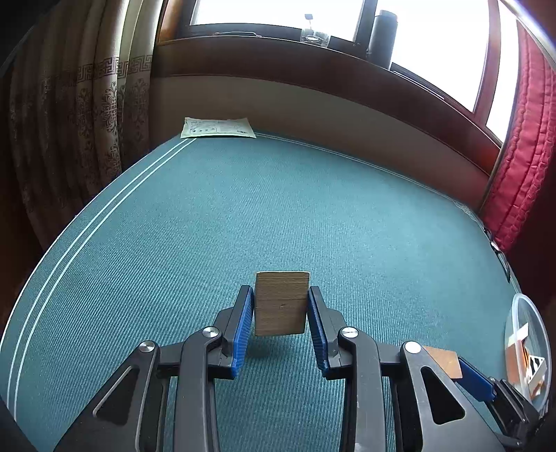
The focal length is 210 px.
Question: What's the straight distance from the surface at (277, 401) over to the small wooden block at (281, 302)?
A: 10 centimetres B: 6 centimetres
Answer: B

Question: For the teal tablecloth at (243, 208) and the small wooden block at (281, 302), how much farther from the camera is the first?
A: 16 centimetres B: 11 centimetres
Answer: B

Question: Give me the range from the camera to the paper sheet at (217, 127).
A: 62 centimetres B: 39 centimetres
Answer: B

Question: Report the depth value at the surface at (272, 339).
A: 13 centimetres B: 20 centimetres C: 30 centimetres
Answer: A

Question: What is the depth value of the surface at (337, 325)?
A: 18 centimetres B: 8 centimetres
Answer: B

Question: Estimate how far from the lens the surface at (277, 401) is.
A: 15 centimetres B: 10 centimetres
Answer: B

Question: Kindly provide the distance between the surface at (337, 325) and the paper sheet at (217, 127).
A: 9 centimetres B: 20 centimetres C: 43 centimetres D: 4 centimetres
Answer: C

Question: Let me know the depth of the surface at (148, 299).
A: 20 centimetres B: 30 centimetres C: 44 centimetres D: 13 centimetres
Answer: D

